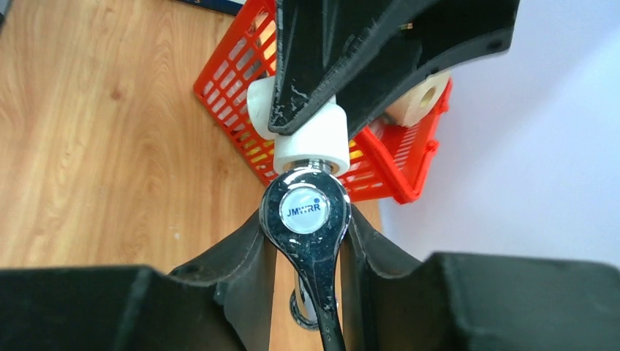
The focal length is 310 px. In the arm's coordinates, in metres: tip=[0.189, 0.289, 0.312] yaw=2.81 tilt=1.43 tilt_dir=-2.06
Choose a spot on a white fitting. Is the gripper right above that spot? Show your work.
White fitting: pixel (319, 140)
Spot straight below the gripper: (101, 280)
Error right in the image ~ -0.008 m (measured in the arm's xy plane; from this camera angle, the point appears right of the landing spot)
Error up in the image ~ 0.026 m
Image right, in the arm's axes = (cos(yaw), sin(yaw)) = (cos(2.81), sin(2.81)) = (-0.946, 0.326)
Image up, in the arm's axes = (-sin(yaw), cos(yaw)) = (-0.326, -0.946)
Move = error right * image right + error up * image up = -0.008 * (-0.946, 0.326) + 0.026 * (-0.326, -0.946) = (-0.001, -0.027) m
Goal = tip + move = (0.189, 0.289) + (-0.001, -0.027) = (0.188, 0.262) m
Distance to move = sqrt((-0.001)**2 + (-0.027)**2) = 0.027 m
Lined up (within 0.02 m)? 0.027 >= 0.02, so no
